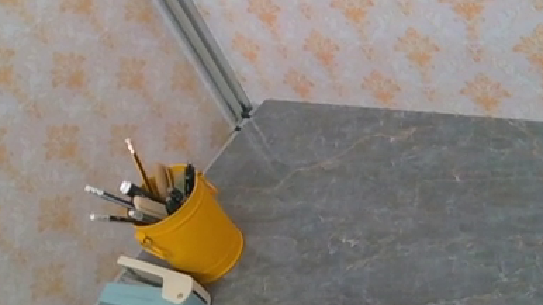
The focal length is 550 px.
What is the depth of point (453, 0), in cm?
57.2
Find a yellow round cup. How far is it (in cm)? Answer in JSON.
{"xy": [196, 239], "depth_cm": 61.9}
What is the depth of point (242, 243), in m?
0.681
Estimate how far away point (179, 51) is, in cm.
84.5
